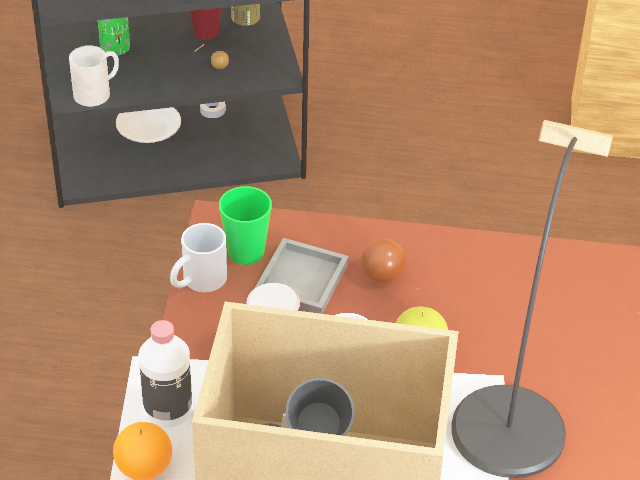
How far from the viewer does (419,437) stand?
6.896 feet

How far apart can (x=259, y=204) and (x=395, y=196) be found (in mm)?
1210

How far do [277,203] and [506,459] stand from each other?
1506 millimetres

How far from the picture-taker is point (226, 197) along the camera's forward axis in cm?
231.4

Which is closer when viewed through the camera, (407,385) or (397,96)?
(407,385)

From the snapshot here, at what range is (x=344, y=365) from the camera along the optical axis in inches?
79.63

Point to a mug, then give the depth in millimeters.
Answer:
(202, 258), 2253 millimeters

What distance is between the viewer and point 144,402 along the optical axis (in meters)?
2.108

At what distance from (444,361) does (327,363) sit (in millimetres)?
154

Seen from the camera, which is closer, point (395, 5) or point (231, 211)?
point (231, 211)

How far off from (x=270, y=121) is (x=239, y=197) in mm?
1351

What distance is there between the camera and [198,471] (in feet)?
6.274

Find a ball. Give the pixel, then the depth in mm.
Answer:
[383, 260], 2280 mm

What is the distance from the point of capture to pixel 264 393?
208.7 centimetres

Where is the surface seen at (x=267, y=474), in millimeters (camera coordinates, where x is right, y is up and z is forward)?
(-64, -286, 1895)

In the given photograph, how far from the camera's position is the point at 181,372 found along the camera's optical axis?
2.055 meters

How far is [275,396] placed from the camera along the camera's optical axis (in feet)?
6.851

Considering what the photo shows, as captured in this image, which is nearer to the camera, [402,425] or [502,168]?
[402,425]

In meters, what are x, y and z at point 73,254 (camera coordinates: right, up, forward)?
(-0.533, -0.031, 3.359)
